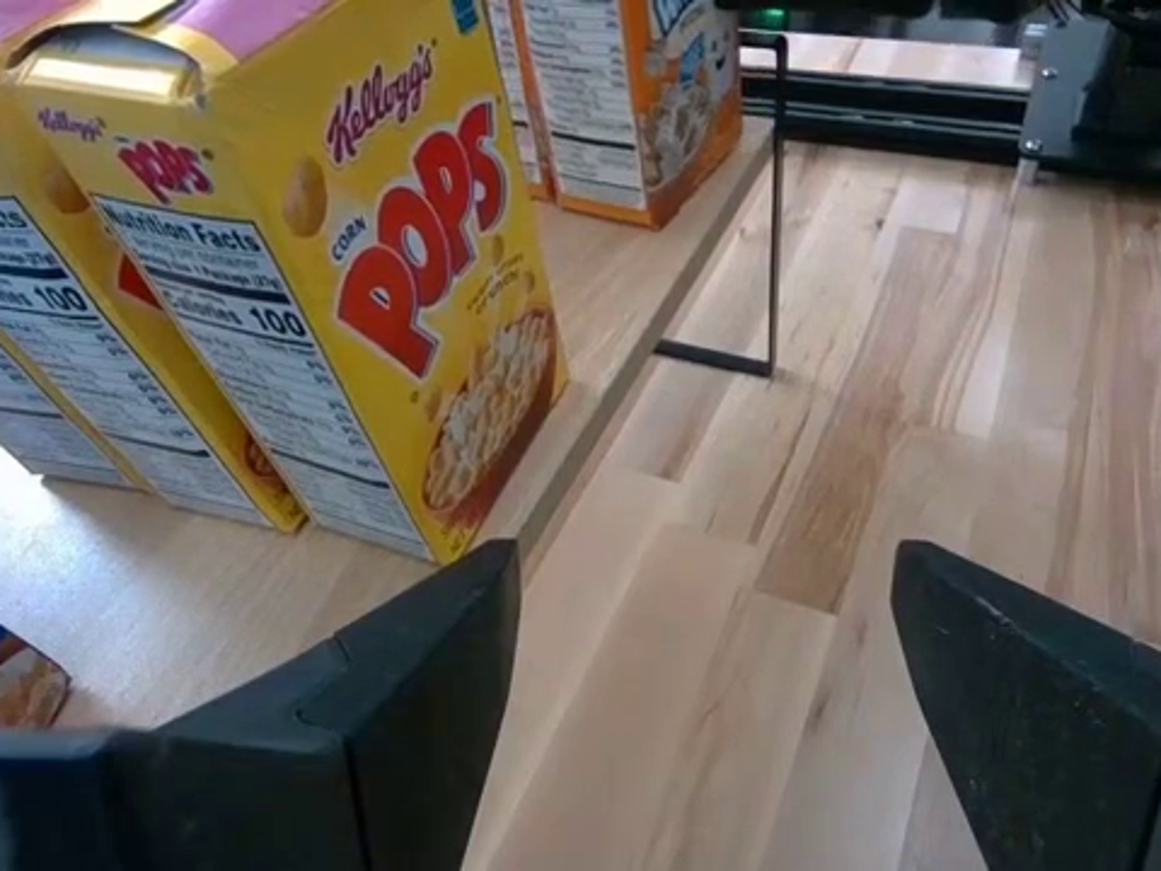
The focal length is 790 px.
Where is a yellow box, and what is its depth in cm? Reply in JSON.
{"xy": [298, 177], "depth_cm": 12.3}
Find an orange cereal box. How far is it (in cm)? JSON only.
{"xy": [632, 56], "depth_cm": 22.9}
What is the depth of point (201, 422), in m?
0.171
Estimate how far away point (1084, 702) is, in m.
0.067
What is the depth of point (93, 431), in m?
0.192
